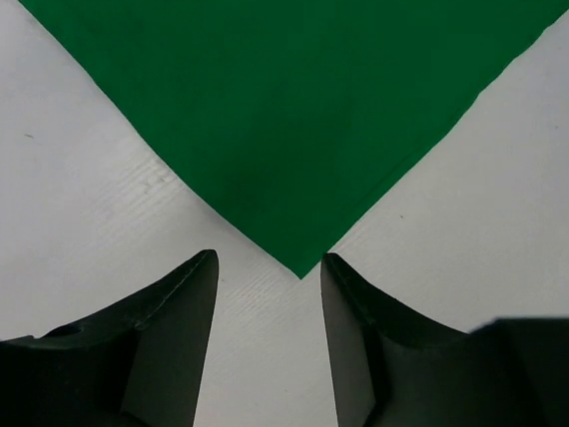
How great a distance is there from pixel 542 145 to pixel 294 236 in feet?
0.63

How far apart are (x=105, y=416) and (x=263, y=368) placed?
241 mm

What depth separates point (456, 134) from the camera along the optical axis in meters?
0.27

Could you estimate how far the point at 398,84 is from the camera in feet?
0.84

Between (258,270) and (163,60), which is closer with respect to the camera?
(163,60)

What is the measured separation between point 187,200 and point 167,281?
0.500 feet

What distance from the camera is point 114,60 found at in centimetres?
23.0

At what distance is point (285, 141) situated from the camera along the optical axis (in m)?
0.25

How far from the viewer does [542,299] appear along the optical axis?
0.31 meters

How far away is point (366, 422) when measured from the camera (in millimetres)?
72

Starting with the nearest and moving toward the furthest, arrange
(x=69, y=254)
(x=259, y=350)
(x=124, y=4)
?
(x=124, y=4) → (x=69, y=254) → (x=259, y=350)

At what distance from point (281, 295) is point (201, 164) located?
0.11 metres

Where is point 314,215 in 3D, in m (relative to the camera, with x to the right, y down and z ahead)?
(0.021, 0.002, 0.269)

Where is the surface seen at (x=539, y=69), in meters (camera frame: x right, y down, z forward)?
(0.177, -0.100, 0.269)

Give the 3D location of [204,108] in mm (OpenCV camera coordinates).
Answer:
(-49, -64, 239)

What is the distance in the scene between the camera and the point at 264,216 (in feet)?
0.87

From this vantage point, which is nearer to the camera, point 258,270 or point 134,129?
point 134,129

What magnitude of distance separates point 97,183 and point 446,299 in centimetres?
26.2

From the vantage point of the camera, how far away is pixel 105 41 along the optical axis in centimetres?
22.9

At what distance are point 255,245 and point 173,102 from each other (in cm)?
10.6

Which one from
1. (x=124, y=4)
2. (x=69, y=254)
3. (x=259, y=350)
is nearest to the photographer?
(x=124, y=4)

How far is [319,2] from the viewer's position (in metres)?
0.24
